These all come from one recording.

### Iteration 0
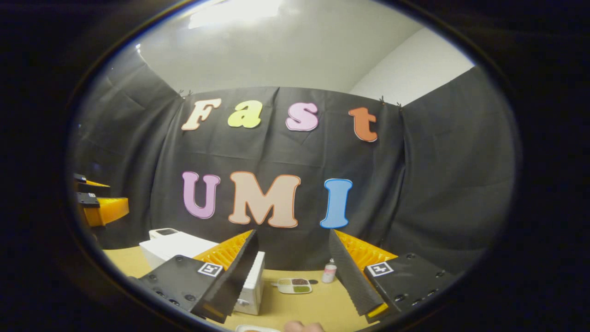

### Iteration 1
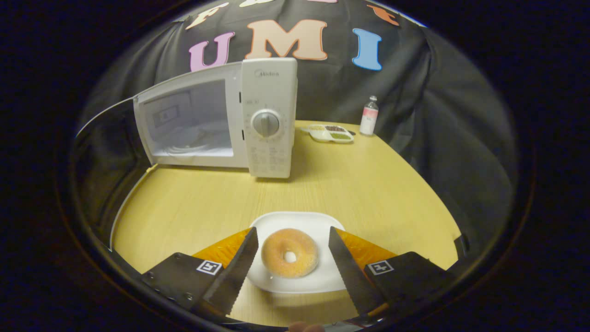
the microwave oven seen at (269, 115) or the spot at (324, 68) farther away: the spot at (324, 68)
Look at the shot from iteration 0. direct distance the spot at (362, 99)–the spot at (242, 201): 1103 mm
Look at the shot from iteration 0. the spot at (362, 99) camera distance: 884 mm
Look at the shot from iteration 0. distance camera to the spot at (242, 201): 726 mm
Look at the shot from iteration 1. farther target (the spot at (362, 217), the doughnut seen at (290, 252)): the spot at (362, 217)
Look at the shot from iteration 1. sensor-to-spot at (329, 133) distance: 505 mm
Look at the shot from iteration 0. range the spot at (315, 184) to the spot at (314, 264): 533 mm
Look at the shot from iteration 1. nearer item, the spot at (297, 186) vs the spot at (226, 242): the spot at (226, 242)
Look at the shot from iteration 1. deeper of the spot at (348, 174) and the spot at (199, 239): the spot at (348, 174)
